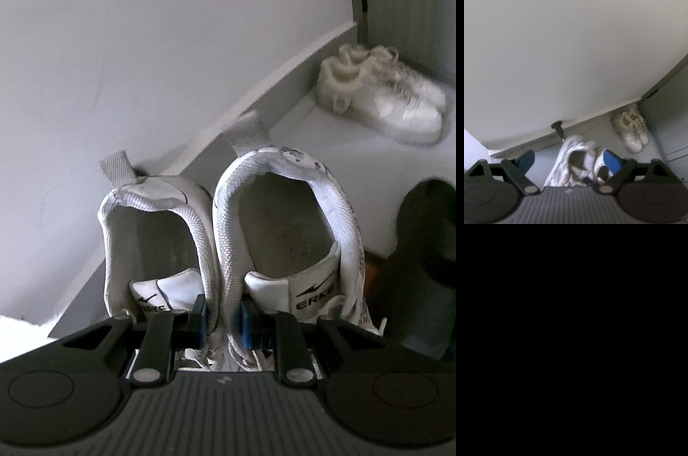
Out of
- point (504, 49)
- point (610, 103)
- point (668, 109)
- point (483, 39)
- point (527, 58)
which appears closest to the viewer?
point (483, 39)

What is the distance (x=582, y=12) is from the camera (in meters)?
0.125

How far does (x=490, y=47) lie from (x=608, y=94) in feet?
1.202

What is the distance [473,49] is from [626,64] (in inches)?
12.35

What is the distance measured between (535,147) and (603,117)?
357 mm

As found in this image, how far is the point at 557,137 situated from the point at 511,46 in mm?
412

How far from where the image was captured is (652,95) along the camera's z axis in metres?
0.722

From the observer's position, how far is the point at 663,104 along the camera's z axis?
2.205ft

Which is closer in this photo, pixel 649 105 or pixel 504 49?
pixel 504 49

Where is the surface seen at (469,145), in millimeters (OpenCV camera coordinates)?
(-382, 112, 333)

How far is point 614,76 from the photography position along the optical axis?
0.326 metres

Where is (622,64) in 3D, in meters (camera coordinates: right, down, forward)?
(0.114, -0.118, 0.285)

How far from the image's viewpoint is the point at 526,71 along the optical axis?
17.1cm

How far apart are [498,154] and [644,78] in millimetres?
612

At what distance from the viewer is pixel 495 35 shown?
9.7 centimetres

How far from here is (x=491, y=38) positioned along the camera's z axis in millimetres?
97

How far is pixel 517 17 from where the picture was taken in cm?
9.4

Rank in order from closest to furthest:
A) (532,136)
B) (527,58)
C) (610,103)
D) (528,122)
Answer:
(527,58), (528,122), (532,136), (610,103)

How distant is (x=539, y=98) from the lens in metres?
0.249

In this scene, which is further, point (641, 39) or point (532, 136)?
point (532, 136)

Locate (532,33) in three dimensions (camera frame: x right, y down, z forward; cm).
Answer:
(-4.9, -9.2, 12.2)

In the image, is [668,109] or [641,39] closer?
[641,39]

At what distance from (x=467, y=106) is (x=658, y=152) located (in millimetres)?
947
